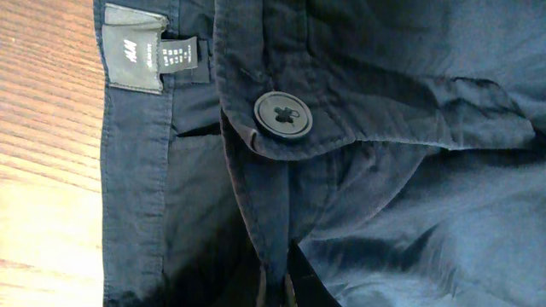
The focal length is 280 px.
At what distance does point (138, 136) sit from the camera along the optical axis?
164 mm

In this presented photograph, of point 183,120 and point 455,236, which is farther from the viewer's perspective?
point 455,236

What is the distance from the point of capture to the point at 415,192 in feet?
0.600

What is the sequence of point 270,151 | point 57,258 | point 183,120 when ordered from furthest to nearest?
point 57,258, point 183,120, point 270,151

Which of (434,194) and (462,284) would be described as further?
(462,284)

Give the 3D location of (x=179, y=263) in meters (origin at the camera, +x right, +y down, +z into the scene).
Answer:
(-0.064, 0.074, 0.187)

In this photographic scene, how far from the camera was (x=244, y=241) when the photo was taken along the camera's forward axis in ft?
0.594

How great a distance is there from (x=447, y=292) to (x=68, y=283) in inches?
11.41

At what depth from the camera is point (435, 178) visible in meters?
0.183

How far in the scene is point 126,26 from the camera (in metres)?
0.140

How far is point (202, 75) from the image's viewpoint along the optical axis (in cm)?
15.3

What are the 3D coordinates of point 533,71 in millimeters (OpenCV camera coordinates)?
(162, -52, 172)

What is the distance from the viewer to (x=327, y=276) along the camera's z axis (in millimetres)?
190

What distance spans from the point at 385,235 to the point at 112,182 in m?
0.185

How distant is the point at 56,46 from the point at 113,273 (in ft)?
0.491

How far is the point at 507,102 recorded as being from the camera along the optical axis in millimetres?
178

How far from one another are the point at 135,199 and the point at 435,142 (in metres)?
0.193

